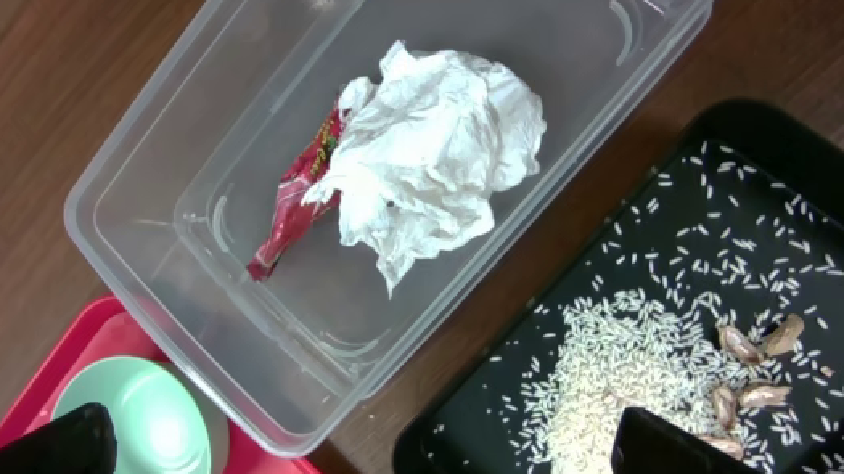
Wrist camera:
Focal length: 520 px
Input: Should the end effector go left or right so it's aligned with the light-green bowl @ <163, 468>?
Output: Left!
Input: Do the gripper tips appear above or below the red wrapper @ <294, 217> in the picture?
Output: The gripper tips appear below the red wrapper @ <294, 217> in the picture.
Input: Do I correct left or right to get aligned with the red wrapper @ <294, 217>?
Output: Easy: left.
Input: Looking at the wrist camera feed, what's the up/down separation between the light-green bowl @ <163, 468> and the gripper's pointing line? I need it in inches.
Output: Looks like 8.4 in down.
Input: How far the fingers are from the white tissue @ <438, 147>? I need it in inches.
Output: 8.7 in, roughly.
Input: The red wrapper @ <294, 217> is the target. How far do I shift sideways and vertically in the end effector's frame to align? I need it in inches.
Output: It's 1.8 in left and 2.1 in down in the gripper's frame.
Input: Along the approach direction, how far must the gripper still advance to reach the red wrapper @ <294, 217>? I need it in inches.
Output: That'd be 9.2 in.
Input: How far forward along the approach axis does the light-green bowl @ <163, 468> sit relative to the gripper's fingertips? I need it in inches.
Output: 7.1 in in the pointing direction.
